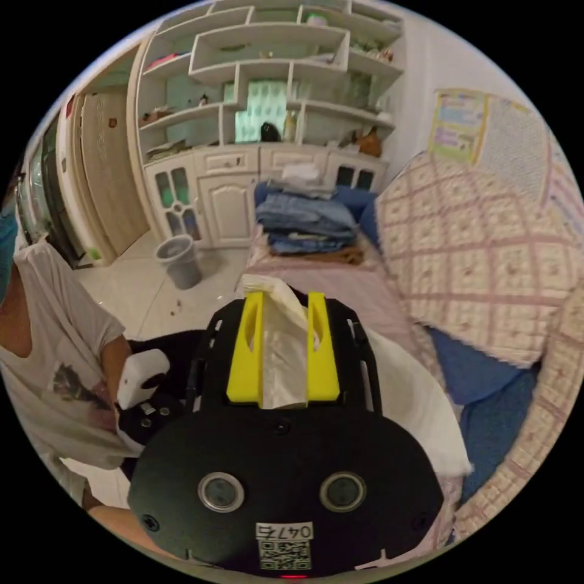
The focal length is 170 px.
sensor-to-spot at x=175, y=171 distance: 0.976 m.
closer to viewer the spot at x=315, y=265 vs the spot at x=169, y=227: The spot at x=315, y=265.
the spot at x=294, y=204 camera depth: 0.710 m.
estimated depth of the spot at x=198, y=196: 1.181 m.
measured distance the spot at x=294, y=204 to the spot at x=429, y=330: 0.753 m.
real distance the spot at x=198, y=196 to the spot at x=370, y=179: 1.466 m.
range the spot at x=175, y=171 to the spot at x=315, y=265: 1.412 m.
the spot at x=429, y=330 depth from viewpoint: 0.489 m.
